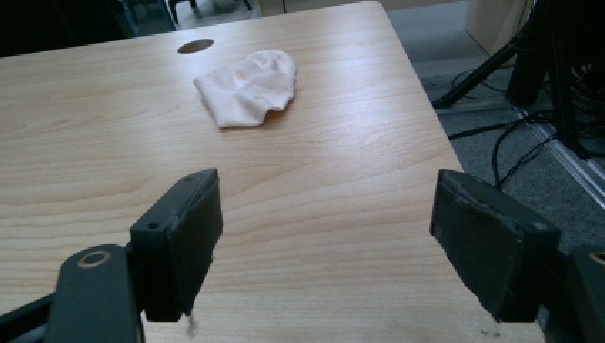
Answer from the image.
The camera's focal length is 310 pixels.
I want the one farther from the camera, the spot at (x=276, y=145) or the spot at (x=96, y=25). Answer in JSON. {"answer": "spot at (x=96, y=25)"}
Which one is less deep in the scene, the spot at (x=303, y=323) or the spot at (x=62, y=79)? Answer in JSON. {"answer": "spot at (x=303, y=323)"}
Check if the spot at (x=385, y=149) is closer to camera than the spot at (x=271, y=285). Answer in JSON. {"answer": false}
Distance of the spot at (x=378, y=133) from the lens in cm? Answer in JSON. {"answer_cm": 21.0}
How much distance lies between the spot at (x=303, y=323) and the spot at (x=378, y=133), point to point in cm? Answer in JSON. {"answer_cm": 13.2}
